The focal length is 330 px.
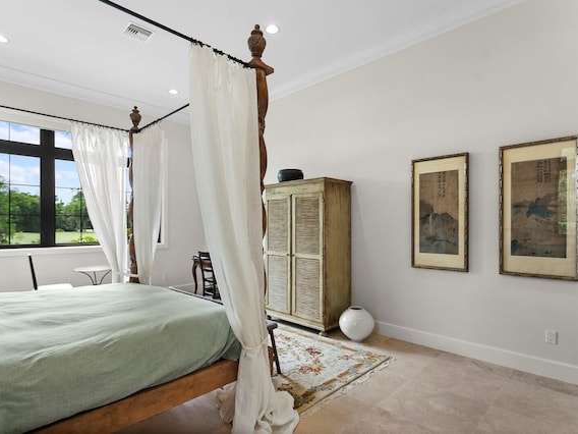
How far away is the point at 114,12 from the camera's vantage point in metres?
2.95

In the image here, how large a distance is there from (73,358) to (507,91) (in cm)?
368

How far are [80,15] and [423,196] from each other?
369 cm

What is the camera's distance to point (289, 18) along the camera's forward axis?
124 inches

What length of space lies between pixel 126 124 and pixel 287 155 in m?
2.54

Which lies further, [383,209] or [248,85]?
[383,209]

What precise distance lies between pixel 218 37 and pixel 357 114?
1763 mm

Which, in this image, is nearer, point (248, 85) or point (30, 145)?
point (248, 85)

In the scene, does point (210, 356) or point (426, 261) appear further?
point (426, 261)

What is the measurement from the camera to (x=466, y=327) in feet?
10.5

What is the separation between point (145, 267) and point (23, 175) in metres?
2.55

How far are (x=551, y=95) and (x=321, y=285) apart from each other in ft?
8.68

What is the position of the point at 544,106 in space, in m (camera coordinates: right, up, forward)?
(2.09, 0.90, 2.83)

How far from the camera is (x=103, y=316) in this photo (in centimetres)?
201

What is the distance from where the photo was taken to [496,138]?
305cm

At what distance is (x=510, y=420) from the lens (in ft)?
7.13

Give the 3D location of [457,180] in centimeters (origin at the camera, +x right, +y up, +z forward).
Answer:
(160, 34, 324)

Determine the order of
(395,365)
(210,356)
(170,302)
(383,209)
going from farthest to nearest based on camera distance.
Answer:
(383,209), (395,365), (170,302), (210,356)

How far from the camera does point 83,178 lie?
345 cm

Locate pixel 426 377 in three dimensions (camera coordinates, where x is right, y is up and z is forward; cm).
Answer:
(111, -129, 275)

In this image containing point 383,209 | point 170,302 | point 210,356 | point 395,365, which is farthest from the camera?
point 383,209

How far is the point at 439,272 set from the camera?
3.38m

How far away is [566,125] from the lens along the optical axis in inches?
108
